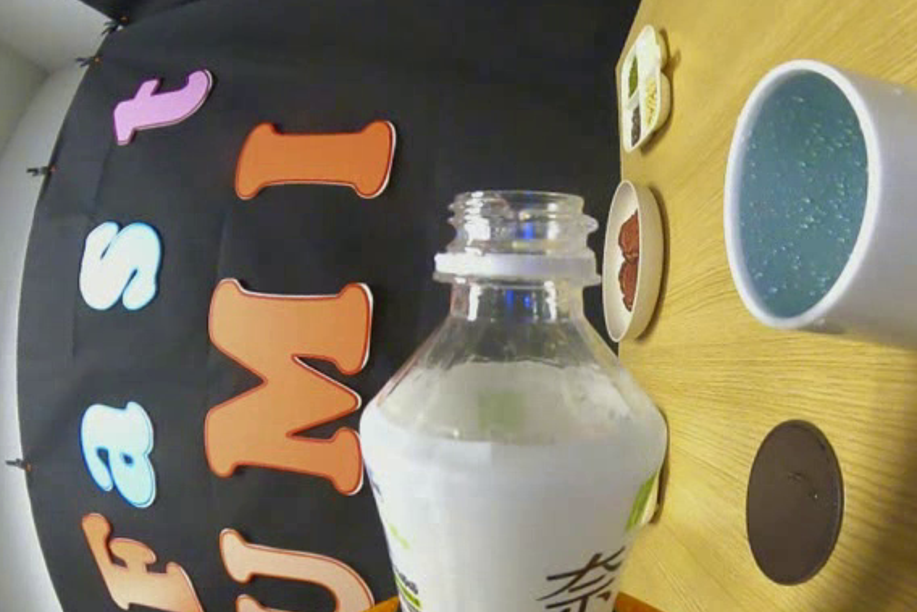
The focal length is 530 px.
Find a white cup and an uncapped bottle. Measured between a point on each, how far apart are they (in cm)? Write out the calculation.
White cup: at (911, 218), depth ≈ 7.3 cm
Uncapped bottle: at (510, 485), depth ≈ 8.3 cm
Offset in the image plane ≈ 9.2 cm
Depth offset = 8.3 − 7.3 = 1.0 cm
Distance = √(offset in the image plane² + depth offset²) = √(9.2² + 1.0²) = 9.3 cm
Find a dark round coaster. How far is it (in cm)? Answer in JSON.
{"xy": [795, 501], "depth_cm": 24.6}
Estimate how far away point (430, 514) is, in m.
0.088
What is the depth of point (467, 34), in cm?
75.7
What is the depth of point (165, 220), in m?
0.800
